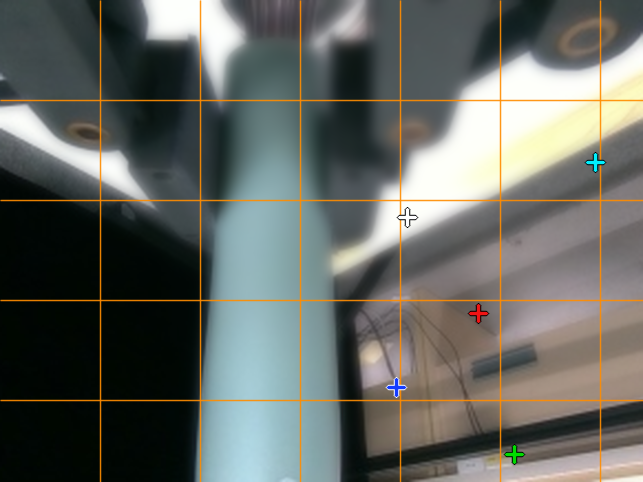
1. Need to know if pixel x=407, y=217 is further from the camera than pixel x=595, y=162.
no
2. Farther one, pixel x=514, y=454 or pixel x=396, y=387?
pixel x=396, y=387
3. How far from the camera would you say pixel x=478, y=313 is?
~6.1 ft
